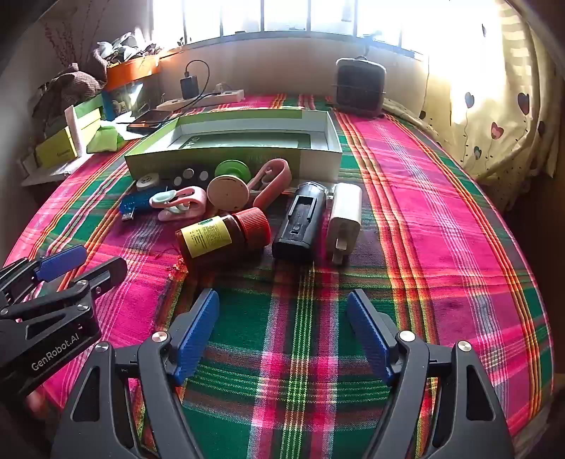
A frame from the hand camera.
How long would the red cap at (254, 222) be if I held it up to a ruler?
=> Approximately 26 mm.
